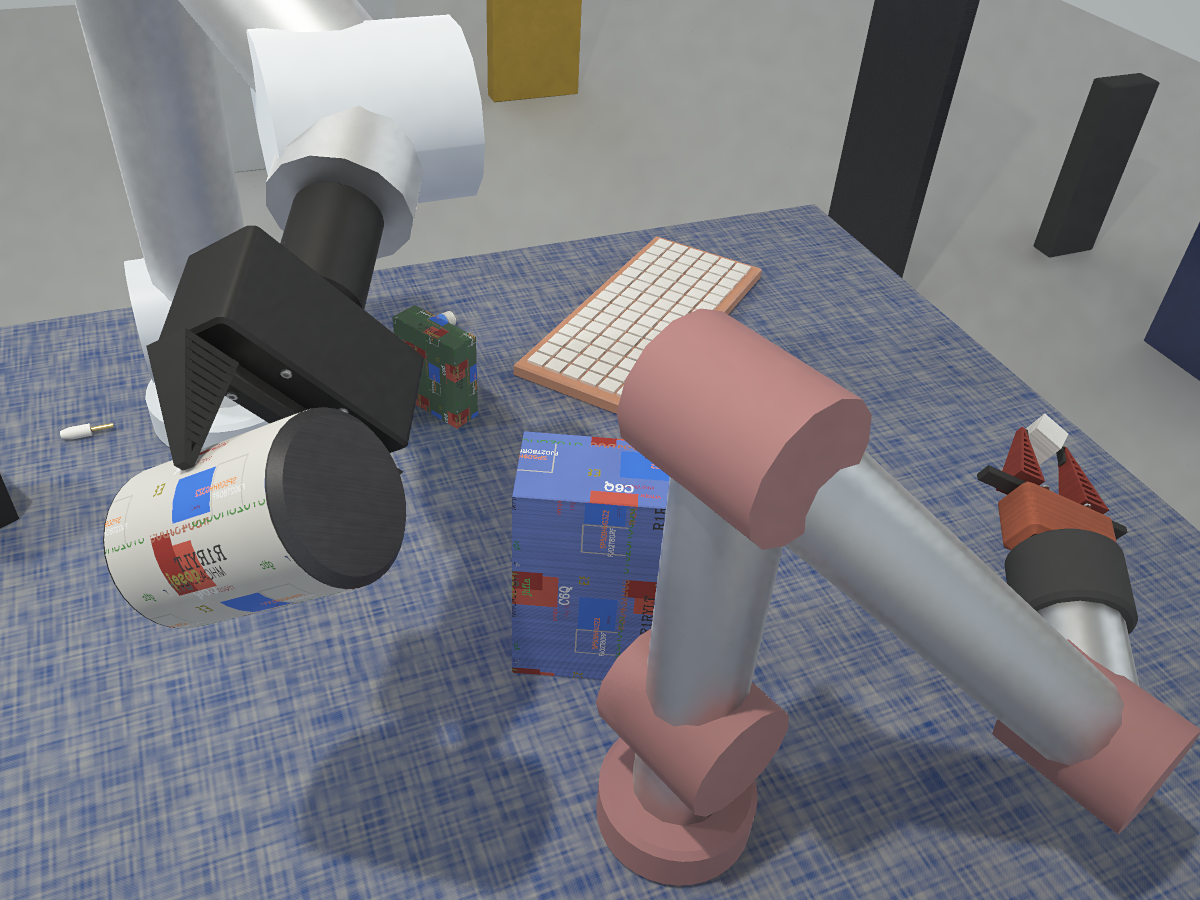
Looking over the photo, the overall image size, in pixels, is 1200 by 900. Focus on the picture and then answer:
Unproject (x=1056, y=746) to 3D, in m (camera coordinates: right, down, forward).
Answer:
(0.239, 0.155, 0.540)

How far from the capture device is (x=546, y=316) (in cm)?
105.6

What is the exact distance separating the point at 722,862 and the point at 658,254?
0.704 metres

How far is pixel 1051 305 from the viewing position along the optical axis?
9.773 ft

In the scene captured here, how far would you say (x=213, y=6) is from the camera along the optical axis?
1.758ft

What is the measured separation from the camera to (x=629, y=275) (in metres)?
1.094

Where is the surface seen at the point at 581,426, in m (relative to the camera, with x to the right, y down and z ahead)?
(-0.017, -0.021, 0.921)

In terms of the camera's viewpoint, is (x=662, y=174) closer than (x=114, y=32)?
No

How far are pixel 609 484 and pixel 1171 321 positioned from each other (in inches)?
104.57

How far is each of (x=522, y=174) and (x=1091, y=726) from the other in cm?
314.2

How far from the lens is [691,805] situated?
0.535 meters

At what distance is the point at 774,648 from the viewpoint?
2.425ft

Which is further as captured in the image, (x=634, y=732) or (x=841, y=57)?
(x=841, y=57)

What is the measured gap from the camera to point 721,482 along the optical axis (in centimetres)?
40.3

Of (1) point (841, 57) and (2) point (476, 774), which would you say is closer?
(2) point (476, 774)

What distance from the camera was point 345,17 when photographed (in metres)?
0.539

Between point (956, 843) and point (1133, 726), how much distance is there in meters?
0.145

